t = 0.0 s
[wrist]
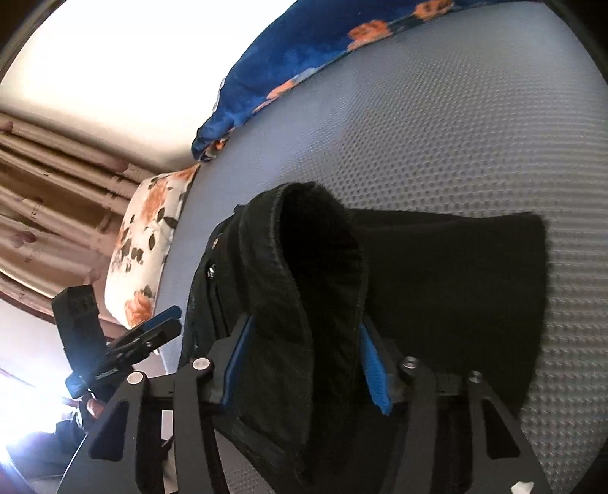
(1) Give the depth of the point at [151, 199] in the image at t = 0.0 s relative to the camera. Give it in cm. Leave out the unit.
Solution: 71.8
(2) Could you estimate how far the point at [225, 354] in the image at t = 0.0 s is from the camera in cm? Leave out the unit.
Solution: 8.6
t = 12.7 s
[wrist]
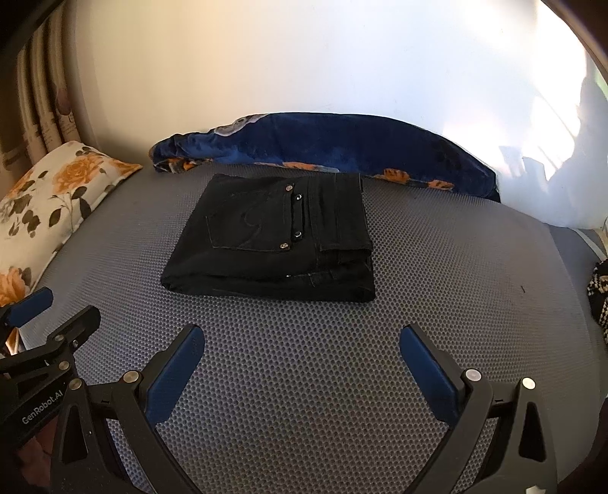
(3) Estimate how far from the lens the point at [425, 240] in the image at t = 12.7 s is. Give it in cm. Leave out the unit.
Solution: 31.7
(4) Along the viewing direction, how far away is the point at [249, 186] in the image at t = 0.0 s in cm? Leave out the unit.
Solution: 31.5
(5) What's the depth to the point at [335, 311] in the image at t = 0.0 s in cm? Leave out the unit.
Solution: 12.3
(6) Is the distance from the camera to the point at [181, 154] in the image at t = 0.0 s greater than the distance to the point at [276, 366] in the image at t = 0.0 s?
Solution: Yes.
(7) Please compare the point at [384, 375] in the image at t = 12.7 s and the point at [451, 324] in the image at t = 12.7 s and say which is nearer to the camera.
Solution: point at [384, 375] in the image at t = 12.7 s
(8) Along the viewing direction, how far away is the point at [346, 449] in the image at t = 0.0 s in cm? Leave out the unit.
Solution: 9.7
